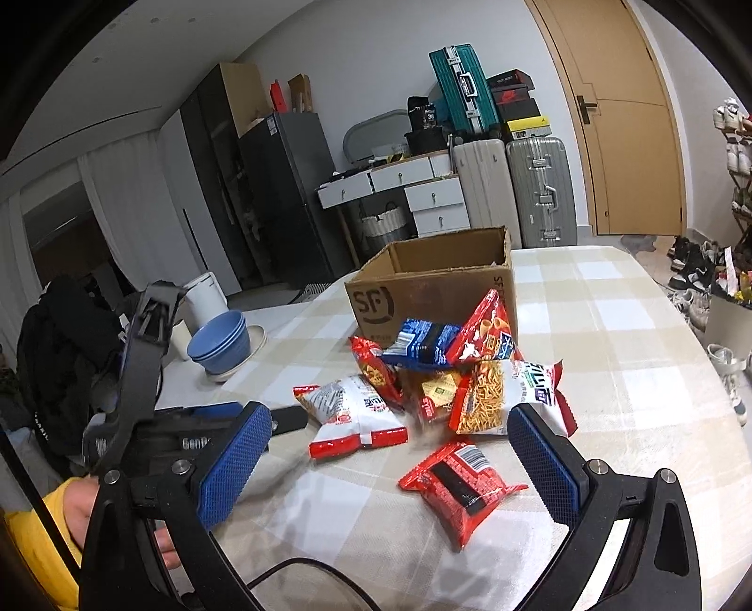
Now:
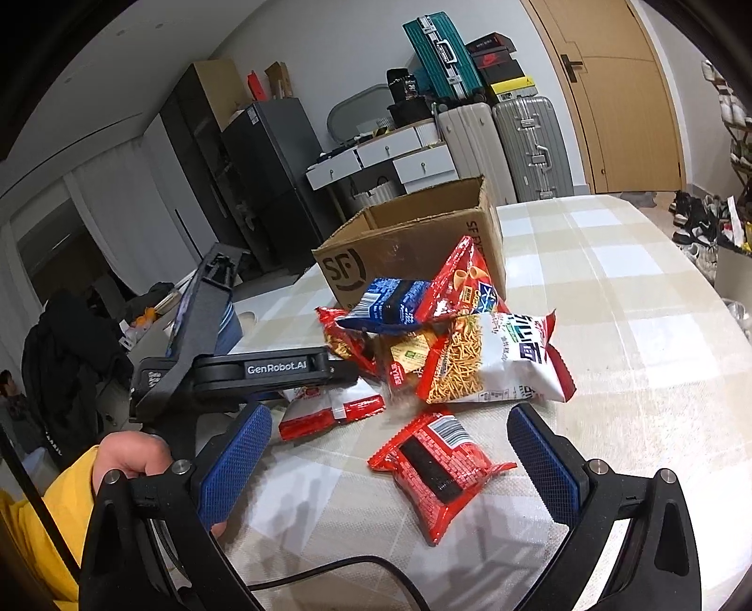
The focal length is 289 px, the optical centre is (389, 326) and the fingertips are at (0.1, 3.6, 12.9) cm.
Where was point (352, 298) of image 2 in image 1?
[376, 330]
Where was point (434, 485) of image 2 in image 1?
[465, 501]
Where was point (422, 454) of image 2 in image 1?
[452, 476]
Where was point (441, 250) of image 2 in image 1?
[466, 298]
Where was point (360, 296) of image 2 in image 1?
[392, 333]
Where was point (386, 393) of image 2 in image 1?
[410, 422]
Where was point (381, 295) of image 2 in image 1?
[416, 336]
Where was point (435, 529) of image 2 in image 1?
[463, 537]
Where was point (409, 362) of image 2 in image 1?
[439, 397]
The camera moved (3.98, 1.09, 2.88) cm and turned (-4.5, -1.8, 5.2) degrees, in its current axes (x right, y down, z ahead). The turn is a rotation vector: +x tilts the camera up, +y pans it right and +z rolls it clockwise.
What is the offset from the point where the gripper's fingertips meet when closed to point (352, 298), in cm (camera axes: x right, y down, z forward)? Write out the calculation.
Same point in image 1: (376, 330)
Lens distortion: small
Corrected for the turn = (376, 330) rotated by (4.5, 1.8, -5.2) degrees = (384, 308)
Shift in x = 384 - 352 = 32 px
Pixels from centre = 384 - 389 = -5 px
Depth = (focal length * move right - pixels from centre * move ahead) / shift = (289 * 3.98 - (-5) * 2.88) / 32 = (1150.22 - (-14.4)) / 32 = 1164.62 / 32 = 36.4 cm
Right of the camera = (x - centre x) * depth / focal length = (352 - 389) * 36.4 / 289 = -4.7 cm
Down from the camera = (y - centre y) * depth / focal length = (298 - 326) * 36.4 / 289 = -3.5 cm
Offset = (right, down, depth) - fingertips = (-4.7, -3.5, 36.4) - (0.1, 3.6, 12.9) = (-4.8, -7.1, 23.5) cm
Is that point where the fingertips would close? no
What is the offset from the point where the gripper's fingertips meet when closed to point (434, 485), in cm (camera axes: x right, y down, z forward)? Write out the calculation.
Same point in image 1: (465, 501)
Lens distortion: too large to triangulate
Depth by eye ≈ 14.0 cm
Right of the camera ≈ 2.5 cm
Down from the camera ≈ 8.7 cm
Offset = (right, down, depth) - fingertips = (2.5, 8.7, 14.0) - (0.1, 3.6, 12.9) = (2.4, 5.1, 1.1) cm
Is that point where the fingertips would close? no
